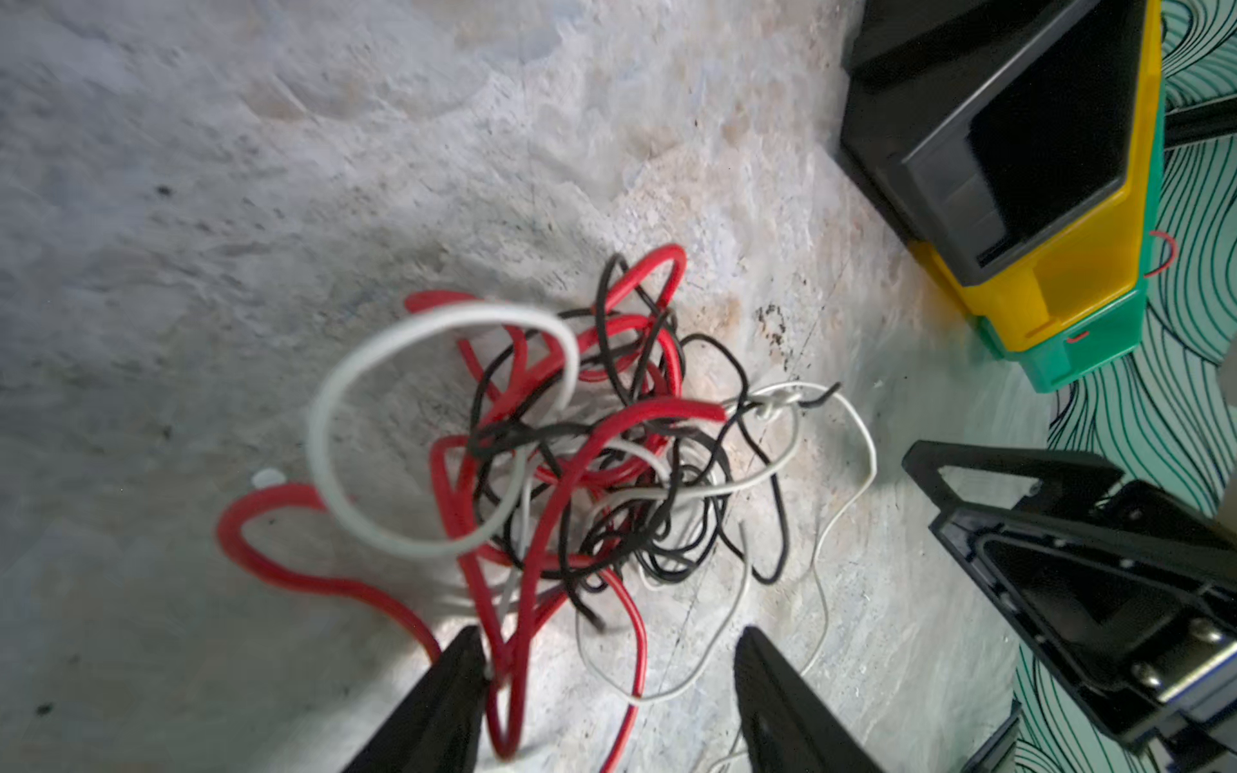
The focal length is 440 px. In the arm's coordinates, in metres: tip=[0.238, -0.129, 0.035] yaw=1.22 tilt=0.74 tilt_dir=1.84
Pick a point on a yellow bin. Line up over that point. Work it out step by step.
Yellow bin: pixel (1080, 269)
Spot straight below the gripper: (545, 596)
Gap right in the picture ≈ 0.371 m
Gap up in the picture ≈ 0.116 m
Picture right, in the arm's axes = (cos(yaw), sin(yaw)) = (cos(1.22), sin(1.22)) = (0.344, 0.939)
Picture up, in the arm's axes = (-sin(yaw), cos(yaw)) = (-0.939, 0.344)
Move = gap right * picture right + gap up * picture up = 0.371 * (0.344, 0.939) + 0.116 * (-0.939, 0.344) = (0.019, 0.388) m
Goal = tip + move = (0.238, -0.129) + (0.019, 0.388) = (0.257, 0.259) m
Distance to move = sqrt(0.019^2 + 0.388^2) = 0.388 m
Already lined up (within 0.02 m)? 0.388 >= 0.02, so no
